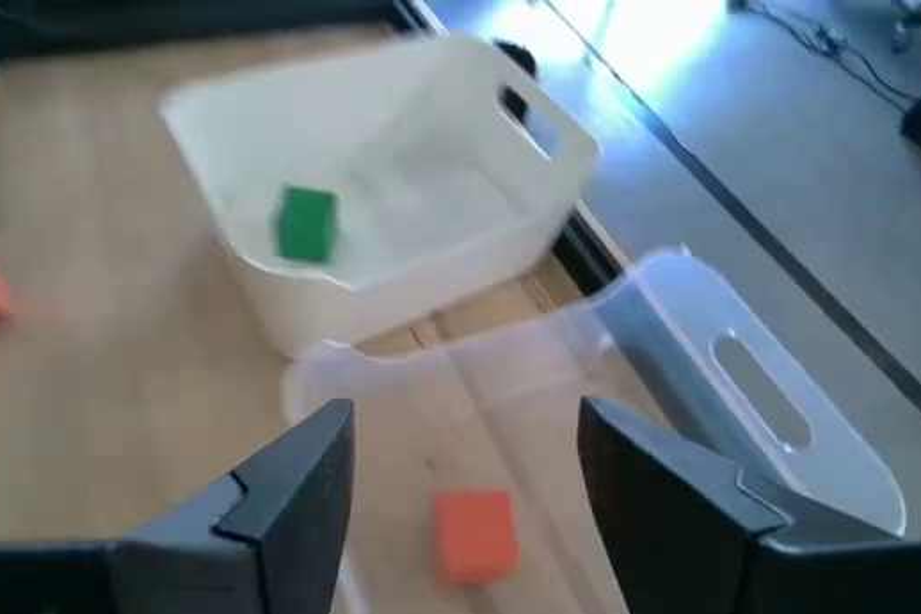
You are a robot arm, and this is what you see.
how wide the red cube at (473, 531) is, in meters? Approx. 0.033 m
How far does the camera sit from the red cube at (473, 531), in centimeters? Approx. 23.0 cm
